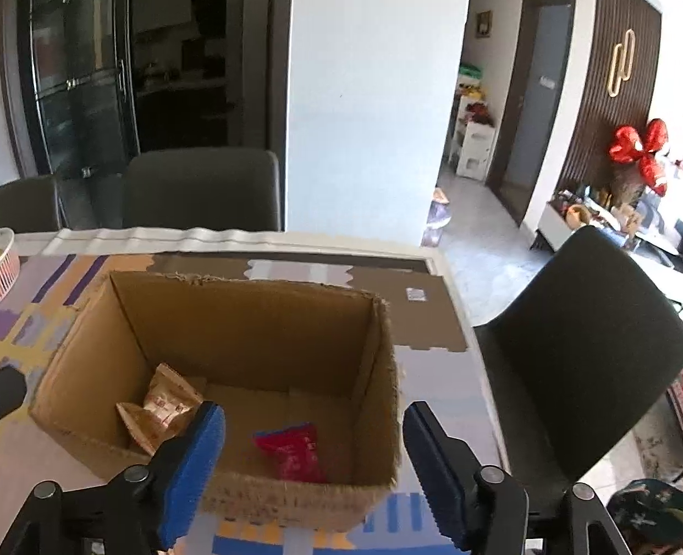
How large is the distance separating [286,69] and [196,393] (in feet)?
3.787

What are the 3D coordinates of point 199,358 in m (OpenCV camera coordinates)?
(-0.140, 0.079, 0.307)

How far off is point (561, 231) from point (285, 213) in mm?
1734

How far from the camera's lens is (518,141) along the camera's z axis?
287.0 cm

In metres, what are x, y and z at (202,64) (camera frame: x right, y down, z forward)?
(-1.379, -2.284, 2.825)

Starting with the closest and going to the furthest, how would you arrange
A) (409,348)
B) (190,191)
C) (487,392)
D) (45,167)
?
1. (487,392)
2. (409,348)
3. (190,191)
4. (45,167)

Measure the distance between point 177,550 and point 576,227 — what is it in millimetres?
2325

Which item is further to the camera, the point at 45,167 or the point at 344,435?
the point at 45,167

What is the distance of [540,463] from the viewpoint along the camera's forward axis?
51.4cm

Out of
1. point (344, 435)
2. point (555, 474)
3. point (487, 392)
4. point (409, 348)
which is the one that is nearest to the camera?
point (344, 435)

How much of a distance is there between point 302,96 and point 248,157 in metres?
0.617

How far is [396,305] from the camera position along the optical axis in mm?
484

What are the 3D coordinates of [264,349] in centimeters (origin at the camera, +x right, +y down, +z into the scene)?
(-6.9, 6.4, 29.3)

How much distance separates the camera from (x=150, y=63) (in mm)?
2730

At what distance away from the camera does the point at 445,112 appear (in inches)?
45.01

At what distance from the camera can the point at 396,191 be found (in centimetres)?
135.8

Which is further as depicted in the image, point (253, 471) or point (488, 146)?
point (488, 146)

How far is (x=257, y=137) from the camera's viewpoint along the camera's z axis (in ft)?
4.576

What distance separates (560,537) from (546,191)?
2639 mm

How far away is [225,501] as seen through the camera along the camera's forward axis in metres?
0.176

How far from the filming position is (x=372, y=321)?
261 mm

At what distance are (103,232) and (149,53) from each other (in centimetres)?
353.0
